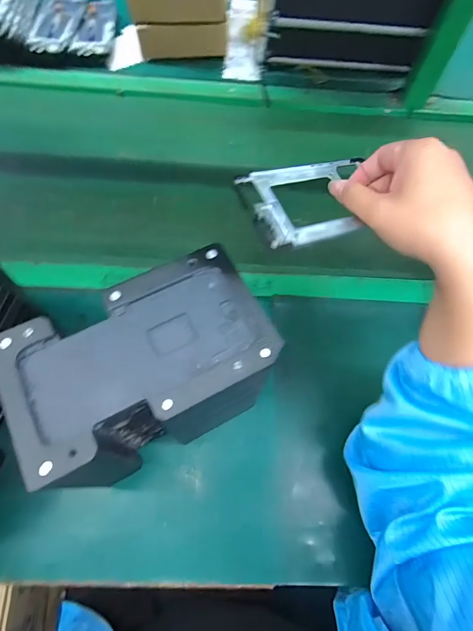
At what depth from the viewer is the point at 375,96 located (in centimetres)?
68.6

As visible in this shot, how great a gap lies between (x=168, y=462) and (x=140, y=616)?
9.29 inches

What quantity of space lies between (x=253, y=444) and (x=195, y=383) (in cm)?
17.8

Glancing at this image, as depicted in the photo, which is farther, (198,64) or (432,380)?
(198,64)

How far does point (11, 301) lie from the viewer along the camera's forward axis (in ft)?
1.101

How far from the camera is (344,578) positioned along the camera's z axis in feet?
1.158

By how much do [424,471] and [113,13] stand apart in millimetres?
884

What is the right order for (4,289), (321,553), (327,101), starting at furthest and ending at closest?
(327,101)
(321,553)
(4,289)

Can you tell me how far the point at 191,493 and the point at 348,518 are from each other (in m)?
0.164

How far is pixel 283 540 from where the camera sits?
0.370 metres

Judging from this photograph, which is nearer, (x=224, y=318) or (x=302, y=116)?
(x=224, y=318)

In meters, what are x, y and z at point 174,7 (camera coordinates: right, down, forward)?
(-0.103, -0.515, 0.608)

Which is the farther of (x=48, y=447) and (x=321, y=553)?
(x=321, y=553)

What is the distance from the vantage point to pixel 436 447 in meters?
0.279

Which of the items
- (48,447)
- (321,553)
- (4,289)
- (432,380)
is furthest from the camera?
(321,553)

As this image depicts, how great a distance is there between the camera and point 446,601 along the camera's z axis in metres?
0.244

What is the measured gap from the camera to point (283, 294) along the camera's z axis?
1.545 ft

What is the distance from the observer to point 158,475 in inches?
14.85

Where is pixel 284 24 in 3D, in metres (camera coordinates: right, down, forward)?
(0.085, -0.518, 0.648)

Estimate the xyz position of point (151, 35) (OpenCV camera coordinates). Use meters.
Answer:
(-0.149, -0.493, 0.641)

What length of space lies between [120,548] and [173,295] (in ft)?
0.848

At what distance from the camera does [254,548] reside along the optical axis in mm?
365

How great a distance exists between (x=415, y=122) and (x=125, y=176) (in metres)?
0.651
